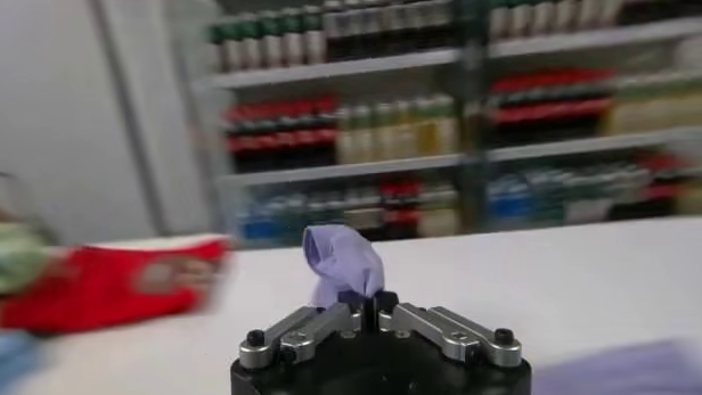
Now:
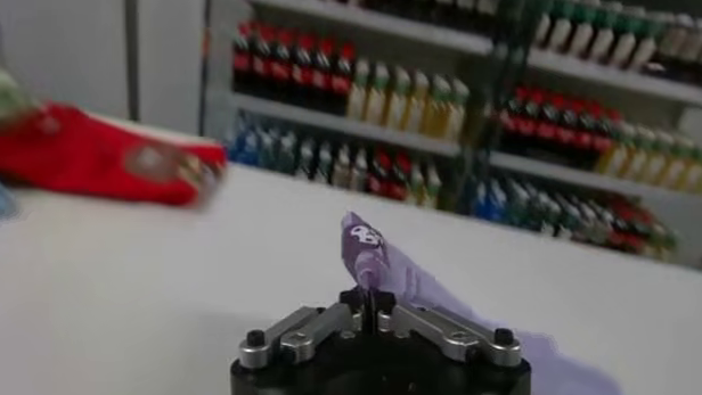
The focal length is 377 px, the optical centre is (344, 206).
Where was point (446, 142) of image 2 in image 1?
[445, 154]
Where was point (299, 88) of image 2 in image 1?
[290, 150]
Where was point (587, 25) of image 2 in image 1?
[544, 2]
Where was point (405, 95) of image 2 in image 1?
[390, 123]
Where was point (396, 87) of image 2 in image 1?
[379, 119]
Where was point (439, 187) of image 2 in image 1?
[453, 198]
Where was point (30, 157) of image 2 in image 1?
[55, 307]
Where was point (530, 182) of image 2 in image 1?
[546, 164]
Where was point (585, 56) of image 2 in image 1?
[549, 31]
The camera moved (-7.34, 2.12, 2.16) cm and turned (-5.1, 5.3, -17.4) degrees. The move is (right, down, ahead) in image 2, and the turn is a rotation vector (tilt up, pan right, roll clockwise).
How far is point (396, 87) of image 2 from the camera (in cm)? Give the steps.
Match in image 1: (379, 119)
Lens distortion: small
Corrected for the turn = (379, 119) rotated by (5.1, -5.3, 17.4) degrees = (375, 94)
Parallax in x = 375 − 396 = -21 px
Pixels from centre = 375 − 344 = 31 px
Depth = (focal length × move right − pixels from centre × move ahead) ÷ parallax = (377 × (-7.34) − 31 × 2.16) ÷ (-21) = (-2767.18 − 66.96) ÷ (-21) = -2834.14 ÷ (-21) = 135.0 cm
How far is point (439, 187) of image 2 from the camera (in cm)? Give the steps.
Match in image 1: (453, 198)
Lens distortion: small
Corrected for the turn = (453, 198) rotated by (5.1, -5.3, 17.4) degrees = (419, 193)
Parallax in x = 419 − 439 = -20 px
Pixels from centre = 419 − 344 = 75 px
Depth = (focal length × move right − pixels from centre × move ahead) ÷ parallax = (377 × (-7.34) − 75 × 2.16) ÷ (-20) = (-2767.18 − 162) ÷ (-20) = -2929.18 ÷ (-20) = 146.5 cm
